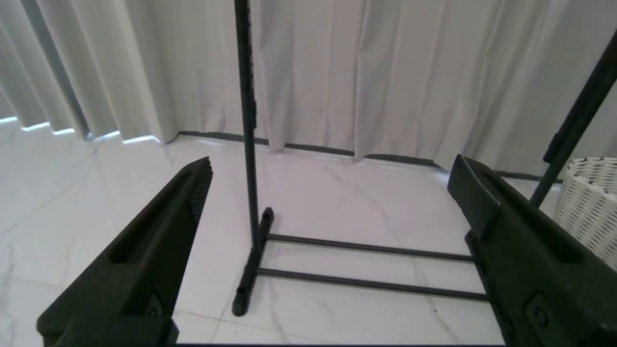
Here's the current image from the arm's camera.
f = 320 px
(1) Could you estimate how much farther the surface at (180, 141) is from the camera than the surface at (496, 109)? Answer in cm.
Solution: The surface at (180, 141) is farther by 32 centimeters.
(2) How far away from the viewer does the surface at (543, 104) sit? Answer in cm.
Solution: The camera is 123 centimeters from the surface at (543, 104).
(3) If I'm looking through this camera, how far away is the surface at (91, 66)? Answer in cm.
Solution: It's 133 centimeters away.
